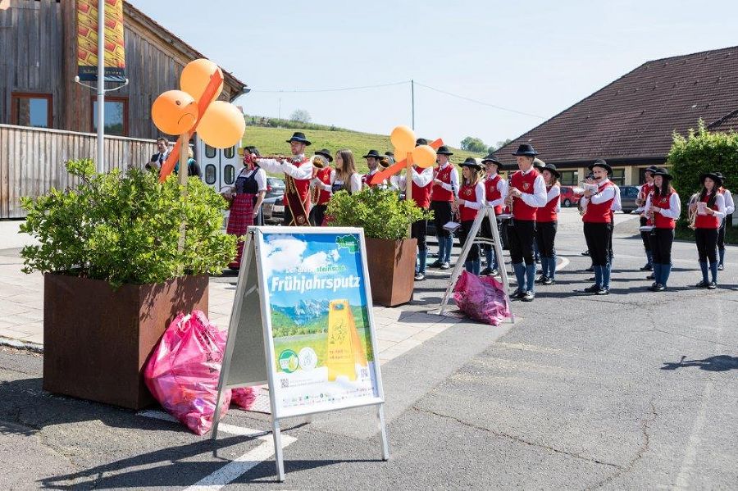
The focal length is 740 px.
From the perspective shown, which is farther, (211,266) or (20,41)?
(20,41)

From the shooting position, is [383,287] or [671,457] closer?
[671,457]

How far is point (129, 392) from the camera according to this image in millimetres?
5059

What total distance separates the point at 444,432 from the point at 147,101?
20197 mm

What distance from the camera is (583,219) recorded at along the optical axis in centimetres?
1156

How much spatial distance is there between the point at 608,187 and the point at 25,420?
28.7ft

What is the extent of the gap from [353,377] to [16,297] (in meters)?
6.02

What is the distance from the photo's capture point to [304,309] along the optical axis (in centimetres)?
452

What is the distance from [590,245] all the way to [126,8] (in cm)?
1624

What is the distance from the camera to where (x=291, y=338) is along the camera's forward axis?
4422mm

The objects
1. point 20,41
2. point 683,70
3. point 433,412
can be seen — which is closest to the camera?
point 433,412

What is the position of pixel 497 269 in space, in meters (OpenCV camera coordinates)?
(2.29, 0.42, 13.19)

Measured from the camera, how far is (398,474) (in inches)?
167

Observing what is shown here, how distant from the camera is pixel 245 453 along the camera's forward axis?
447 centimetres

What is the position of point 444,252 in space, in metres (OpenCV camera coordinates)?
(1.44, 0.14, 13.98)

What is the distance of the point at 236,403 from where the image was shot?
17.6ft

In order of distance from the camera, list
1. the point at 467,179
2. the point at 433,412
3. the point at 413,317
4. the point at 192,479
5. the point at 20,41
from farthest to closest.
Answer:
the point at 20,41
the point at 467,179
the point at 413,317
the point at 433,412
the point at 192,479

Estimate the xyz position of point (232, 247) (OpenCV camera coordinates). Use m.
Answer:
(-1.04, 0.01, 5.62)

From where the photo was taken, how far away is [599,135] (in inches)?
1635

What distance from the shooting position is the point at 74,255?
5230 mm

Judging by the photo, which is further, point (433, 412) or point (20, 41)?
point (20, 41)

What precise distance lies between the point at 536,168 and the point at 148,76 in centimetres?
1452

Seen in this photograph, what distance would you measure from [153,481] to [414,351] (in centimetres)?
362
